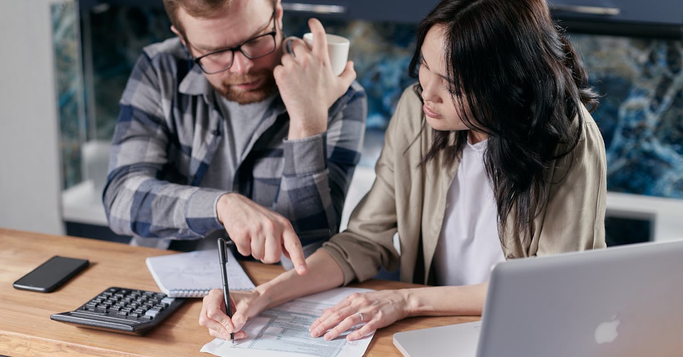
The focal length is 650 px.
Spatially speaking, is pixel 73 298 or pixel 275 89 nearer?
pixel 73 298

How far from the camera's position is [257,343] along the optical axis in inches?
42.0

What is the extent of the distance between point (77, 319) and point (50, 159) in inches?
69.3

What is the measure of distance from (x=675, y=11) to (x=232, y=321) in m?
1.76

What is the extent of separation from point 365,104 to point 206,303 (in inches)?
29.6

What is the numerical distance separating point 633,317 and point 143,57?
1.28 m

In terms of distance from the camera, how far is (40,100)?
8.48ft

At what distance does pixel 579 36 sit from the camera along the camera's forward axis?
2.47m

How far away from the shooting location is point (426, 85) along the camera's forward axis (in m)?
1.19

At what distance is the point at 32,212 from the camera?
273cm

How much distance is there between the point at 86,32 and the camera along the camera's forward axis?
2.91 metres

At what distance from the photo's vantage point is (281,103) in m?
1.61

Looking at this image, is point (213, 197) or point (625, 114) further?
point (625, 114)

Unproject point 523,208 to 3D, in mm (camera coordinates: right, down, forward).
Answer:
(346, 57, 1237)

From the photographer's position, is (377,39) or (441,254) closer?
(441,254)

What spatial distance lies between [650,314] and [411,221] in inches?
23.4

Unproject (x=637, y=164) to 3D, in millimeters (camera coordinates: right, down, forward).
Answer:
(1151, -55, 2541)

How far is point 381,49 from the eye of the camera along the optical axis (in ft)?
8.89

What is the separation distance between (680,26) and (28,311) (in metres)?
2.07

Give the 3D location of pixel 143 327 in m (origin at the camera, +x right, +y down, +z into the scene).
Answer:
(-0.33, 0.24, 1.07)

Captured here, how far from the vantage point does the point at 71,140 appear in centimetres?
270

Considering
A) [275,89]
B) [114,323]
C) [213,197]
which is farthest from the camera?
[275,89]

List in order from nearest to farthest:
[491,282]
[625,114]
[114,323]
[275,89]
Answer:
[491,282]
[114,323]
[275,89]
[625,114]
